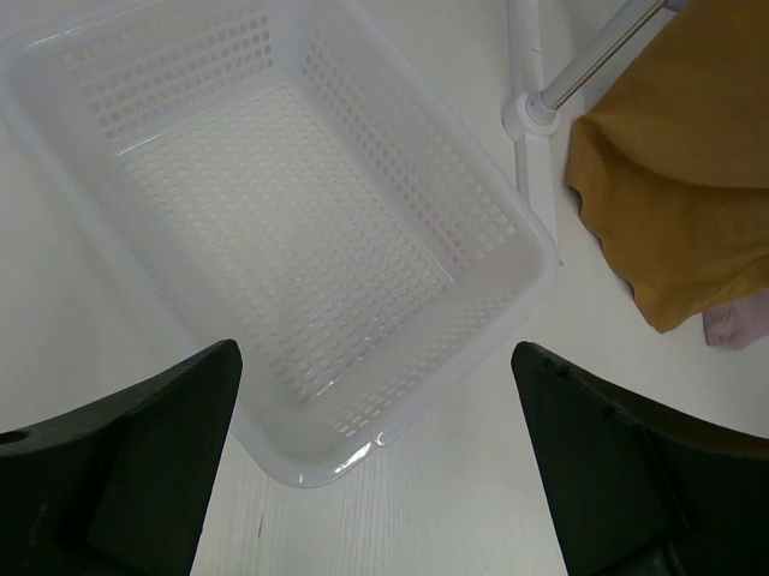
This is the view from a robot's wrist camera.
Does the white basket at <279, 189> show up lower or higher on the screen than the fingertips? higher
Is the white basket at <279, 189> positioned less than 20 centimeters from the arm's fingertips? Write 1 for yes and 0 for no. 0
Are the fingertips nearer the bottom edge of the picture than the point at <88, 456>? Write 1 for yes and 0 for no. 0
